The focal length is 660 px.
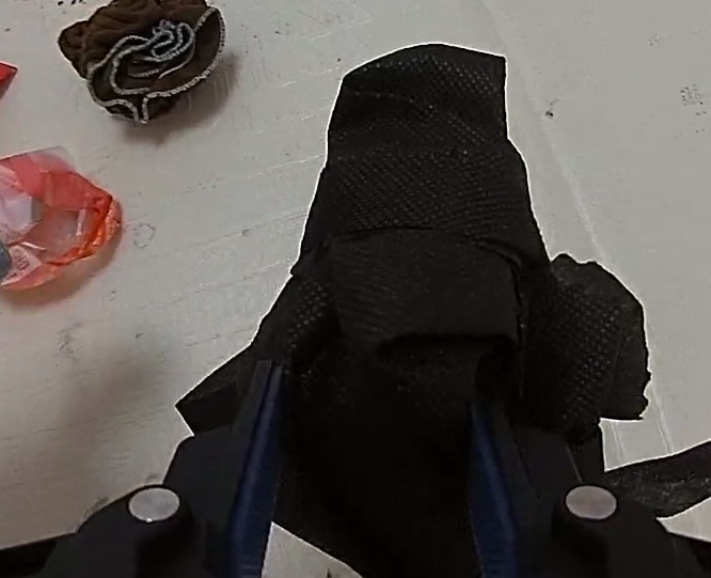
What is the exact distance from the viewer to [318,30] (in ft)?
1.186

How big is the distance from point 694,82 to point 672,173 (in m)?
0.065

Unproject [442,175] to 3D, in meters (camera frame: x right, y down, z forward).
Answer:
(0.017, -0.023, 0.129)

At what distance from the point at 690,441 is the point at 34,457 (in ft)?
1.060

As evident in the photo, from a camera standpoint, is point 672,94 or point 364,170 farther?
point 672,94

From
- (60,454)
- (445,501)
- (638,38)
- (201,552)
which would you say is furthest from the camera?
(638,38)

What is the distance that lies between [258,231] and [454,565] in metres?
0.238

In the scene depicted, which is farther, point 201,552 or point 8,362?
point 8,362

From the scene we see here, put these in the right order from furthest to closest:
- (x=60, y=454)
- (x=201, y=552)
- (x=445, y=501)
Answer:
1. (x=60, y=454)
2. (x=445, y=501)
3. (x=201, y=552)

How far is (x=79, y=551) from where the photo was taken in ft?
0.235

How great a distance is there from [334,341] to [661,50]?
0.319 meters

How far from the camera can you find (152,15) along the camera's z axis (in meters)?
0.318

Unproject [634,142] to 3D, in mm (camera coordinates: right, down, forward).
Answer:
(149, -75, 321)

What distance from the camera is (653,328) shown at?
29.2 centimetres

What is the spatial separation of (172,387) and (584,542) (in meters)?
0.263

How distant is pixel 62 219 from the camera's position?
1.021ft

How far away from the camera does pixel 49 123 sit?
36.7 centimetres

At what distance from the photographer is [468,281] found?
117 mm

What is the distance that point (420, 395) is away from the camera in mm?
108

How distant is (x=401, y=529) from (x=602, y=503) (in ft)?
0.157

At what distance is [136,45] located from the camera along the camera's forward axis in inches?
12.30

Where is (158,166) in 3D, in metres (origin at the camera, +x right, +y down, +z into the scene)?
(-0.109, -0.066, 0.348)

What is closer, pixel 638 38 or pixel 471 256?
pixel 471 256
